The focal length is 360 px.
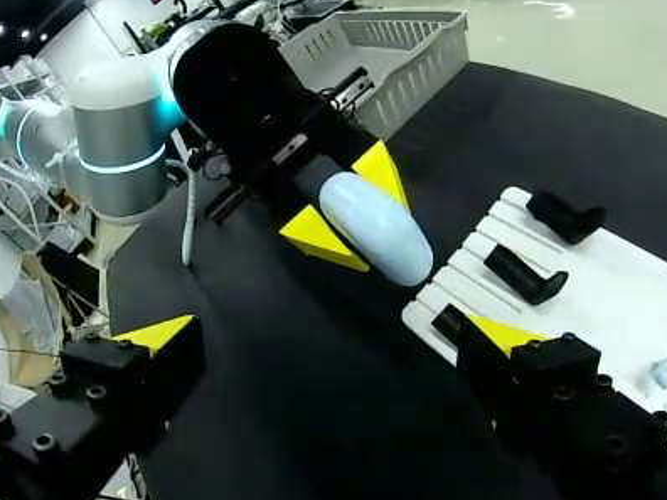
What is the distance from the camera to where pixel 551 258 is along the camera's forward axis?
0.241 meters

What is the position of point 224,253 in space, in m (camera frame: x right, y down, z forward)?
(-0.137, 0.007, 0.438)

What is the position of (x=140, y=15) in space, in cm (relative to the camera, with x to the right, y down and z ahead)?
(-305.0, -346.9, 401.6)

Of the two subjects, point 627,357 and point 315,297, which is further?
point 315,297

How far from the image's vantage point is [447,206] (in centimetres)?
32.4

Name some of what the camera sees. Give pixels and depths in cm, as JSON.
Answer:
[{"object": "case", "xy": [379, 224], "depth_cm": 13.2}]

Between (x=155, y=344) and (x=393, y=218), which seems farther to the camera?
(x=393, y=218)

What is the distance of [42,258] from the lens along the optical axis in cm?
166.1

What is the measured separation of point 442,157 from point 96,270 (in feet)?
8.162

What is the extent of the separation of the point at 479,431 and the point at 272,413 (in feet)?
0.558

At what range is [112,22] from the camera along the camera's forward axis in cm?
390.5

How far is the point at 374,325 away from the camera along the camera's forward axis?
0.292 meters

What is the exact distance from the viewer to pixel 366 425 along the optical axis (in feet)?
0.806

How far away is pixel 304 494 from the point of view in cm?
23.1

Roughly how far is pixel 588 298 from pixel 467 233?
12.3cm

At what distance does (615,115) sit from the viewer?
0.891 feet

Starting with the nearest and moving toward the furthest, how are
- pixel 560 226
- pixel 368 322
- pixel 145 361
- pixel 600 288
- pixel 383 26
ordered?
pixel 145 361, pixel 600 288, pixel 560 226, pixel 368 322, pixel 383 26

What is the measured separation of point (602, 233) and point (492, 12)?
2618mm
